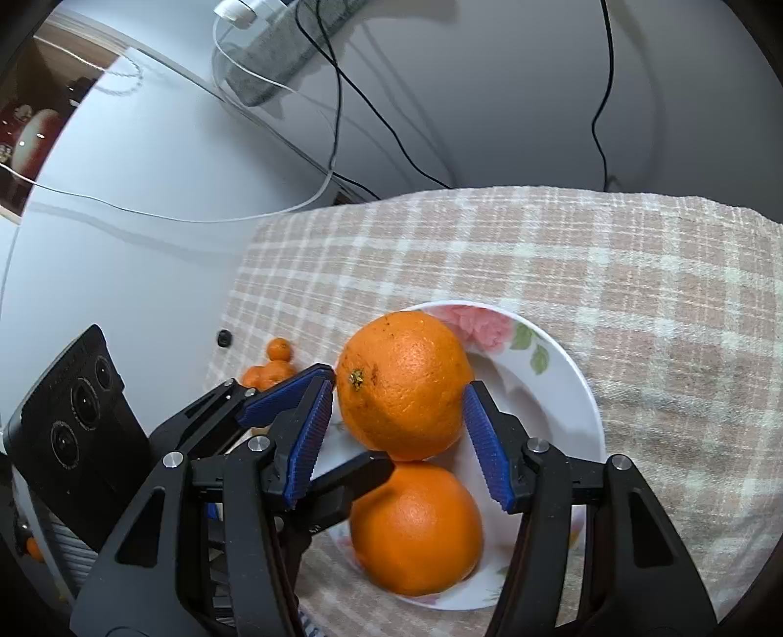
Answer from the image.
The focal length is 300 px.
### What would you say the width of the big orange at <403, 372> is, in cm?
about 6.0 centimeters

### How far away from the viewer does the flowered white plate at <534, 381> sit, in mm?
about 131 millimeters

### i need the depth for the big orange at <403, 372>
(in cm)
about 11.6 centimeters

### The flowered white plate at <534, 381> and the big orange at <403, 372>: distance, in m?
about 0.066 meters

